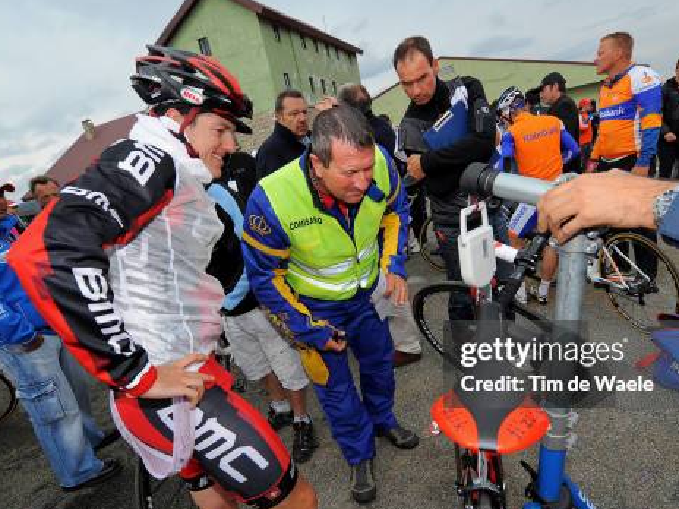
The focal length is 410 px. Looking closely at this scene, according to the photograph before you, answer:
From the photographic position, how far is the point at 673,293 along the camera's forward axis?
4.00m

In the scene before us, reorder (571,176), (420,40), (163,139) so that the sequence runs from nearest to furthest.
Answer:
(571,176) → (163,139) → (420,40)

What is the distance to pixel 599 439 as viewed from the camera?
260 centimetres

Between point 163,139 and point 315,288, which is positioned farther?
point 315,288

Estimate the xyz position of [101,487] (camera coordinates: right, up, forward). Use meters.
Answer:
(-1.86, -1.84, 3.31)

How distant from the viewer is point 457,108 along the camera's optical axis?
3165 millimetres

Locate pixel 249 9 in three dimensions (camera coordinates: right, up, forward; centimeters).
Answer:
(-511, 1410, 2440)

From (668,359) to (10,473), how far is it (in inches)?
220

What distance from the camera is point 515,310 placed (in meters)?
3.26

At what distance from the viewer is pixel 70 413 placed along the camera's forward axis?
3104 millimetres

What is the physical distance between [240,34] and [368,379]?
1055 inches

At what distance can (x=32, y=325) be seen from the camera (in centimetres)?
299

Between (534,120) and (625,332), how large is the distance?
7.52 ft

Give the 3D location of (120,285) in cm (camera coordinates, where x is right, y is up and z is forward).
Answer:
(-77, -11, 150)

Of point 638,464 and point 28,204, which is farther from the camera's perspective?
point 28,204

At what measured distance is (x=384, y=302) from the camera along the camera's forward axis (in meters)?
2.77

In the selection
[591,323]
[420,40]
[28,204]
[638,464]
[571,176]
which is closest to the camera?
[571,176]

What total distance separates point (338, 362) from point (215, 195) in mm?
1451

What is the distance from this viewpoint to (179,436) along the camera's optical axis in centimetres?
151

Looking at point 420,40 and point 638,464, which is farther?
point 420,40

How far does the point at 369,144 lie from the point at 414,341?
7.93 ft

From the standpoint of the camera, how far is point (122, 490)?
10.6 feet

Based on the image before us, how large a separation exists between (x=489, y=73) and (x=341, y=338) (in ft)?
123
